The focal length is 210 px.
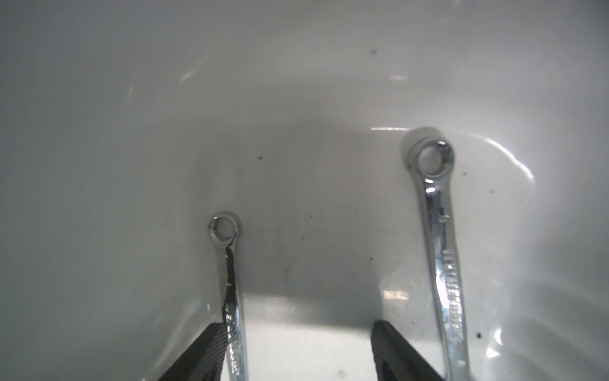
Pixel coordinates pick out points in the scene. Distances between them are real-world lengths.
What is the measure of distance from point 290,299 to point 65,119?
0.108 metres

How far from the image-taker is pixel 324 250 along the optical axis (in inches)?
3.31

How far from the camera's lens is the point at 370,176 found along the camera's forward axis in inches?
3.03

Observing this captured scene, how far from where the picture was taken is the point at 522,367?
0.091 meters

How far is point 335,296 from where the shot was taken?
0.088m

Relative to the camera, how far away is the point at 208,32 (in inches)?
2.76

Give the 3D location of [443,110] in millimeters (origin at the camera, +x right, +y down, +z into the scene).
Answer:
(48, -28, 70)

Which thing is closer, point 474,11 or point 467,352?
point 474,11

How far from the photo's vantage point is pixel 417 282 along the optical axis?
0.085 metres

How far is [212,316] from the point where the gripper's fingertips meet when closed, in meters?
0.039

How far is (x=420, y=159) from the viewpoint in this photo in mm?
75

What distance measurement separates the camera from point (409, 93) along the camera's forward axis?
70 mm

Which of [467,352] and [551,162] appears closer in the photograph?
[551,162]

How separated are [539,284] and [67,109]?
189mm

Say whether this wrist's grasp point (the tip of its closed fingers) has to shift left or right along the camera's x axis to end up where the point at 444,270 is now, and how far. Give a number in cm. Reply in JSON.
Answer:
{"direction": "right", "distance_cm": 5.7}

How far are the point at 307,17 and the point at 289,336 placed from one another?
0.113 metres

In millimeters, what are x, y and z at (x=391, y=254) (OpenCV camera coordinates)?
(36, 19, 83)

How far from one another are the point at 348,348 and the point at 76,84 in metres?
0.144

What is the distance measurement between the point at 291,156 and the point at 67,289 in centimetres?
11.9

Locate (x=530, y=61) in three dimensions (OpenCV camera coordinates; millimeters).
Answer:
(70, -40, 64)

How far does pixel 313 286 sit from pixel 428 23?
9.2cm

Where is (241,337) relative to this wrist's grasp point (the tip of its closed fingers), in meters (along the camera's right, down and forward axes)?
(-0.025, 0.006, 0.000)

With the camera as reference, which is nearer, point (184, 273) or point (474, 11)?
point (474, 11)

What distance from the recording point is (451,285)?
84 mm
